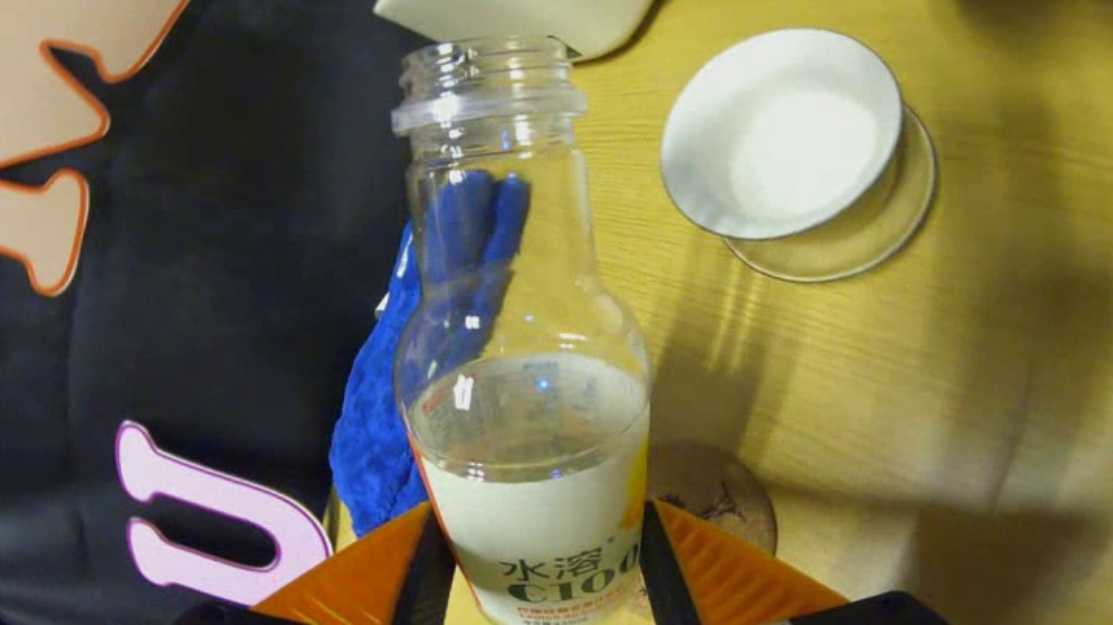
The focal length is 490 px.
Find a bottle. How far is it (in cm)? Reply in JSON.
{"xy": [523, 360], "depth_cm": 9.0}
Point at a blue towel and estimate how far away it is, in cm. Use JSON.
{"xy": [475, 220], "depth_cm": 8.7}
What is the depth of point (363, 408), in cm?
38.4
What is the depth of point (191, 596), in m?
0.392
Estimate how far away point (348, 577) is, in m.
0.090
